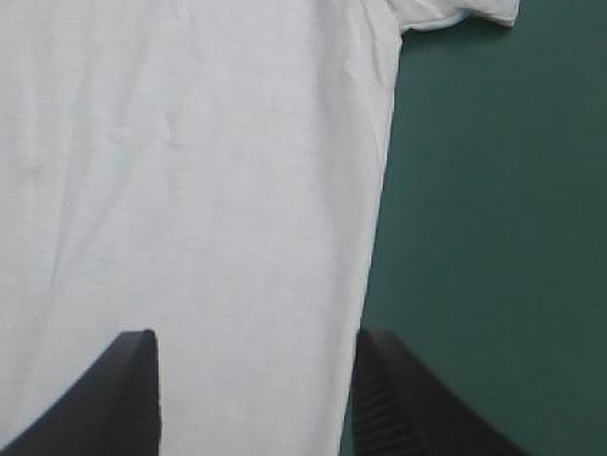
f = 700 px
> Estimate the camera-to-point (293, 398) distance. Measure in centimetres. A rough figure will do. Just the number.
29
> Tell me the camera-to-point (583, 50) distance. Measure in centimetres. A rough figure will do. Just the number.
37
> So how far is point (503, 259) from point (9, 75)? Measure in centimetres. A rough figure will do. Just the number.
26
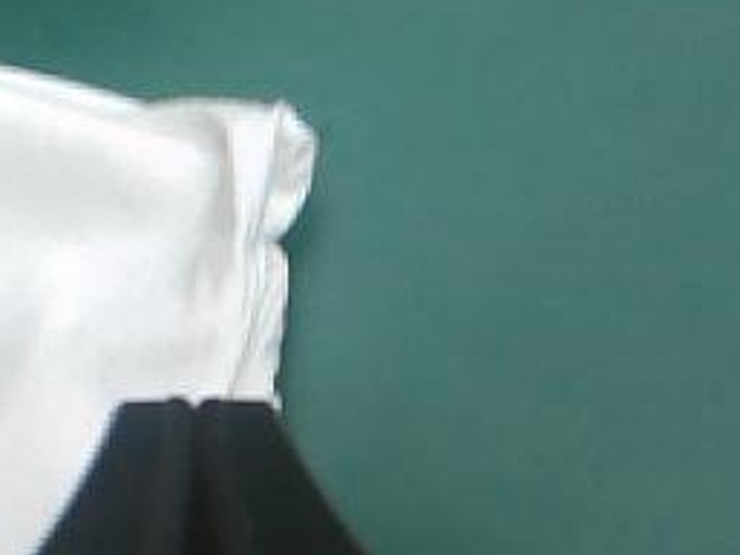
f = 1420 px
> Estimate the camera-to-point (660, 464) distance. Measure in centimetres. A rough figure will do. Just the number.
31
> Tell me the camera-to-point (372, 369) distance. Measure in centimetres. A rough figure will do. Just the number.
31
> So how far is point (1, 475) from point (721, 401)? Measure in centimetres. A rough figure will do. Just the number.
15
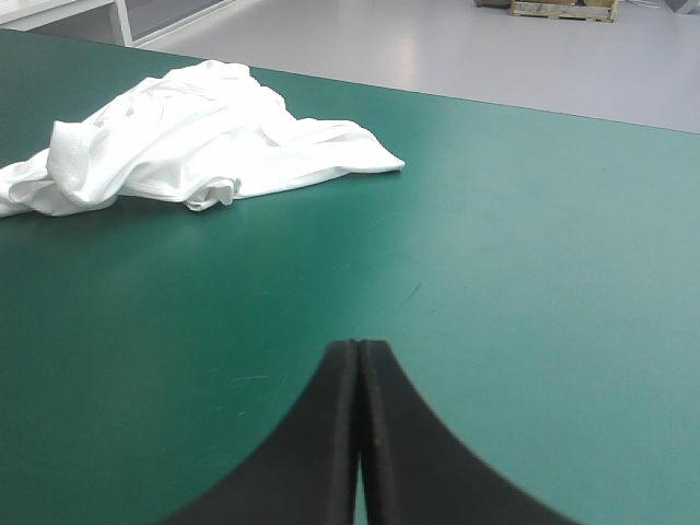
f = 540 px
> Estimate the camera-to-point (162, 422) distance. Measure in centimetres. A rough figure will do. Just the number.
30
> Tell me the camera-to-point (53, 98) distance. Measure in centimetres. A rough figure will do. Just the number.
66
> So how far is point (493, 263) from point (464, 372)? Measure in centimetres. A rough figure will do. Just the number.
12
